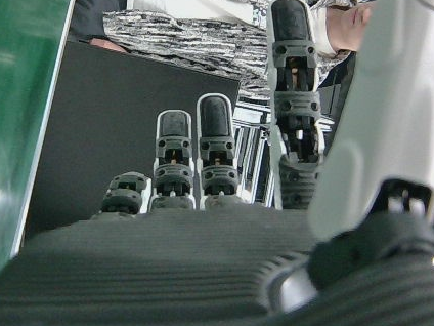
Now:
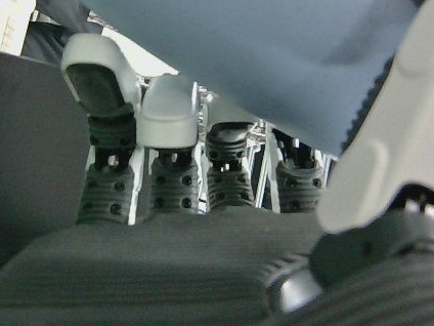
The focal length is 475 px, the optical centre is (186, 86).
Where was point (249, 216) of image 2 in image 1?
on the gripper
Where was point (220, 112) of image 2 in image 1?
hidden
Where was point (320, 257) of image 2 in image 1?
on the gripper
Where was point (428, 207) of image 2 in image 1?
on the gripper
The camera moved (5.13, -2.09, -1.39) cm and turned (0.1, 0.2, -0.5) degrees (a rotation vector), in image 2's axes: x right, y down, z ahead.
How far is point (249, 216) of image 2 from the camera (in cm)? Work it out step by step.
In image 1: it moves with the camera, so can't triangulate
Estimated depth ~ 9.7 cm
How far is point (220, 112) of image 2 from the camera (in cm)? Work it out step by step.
In image 1: hidden, so can't triangulate
Estimated depth ~ 18.2 cm
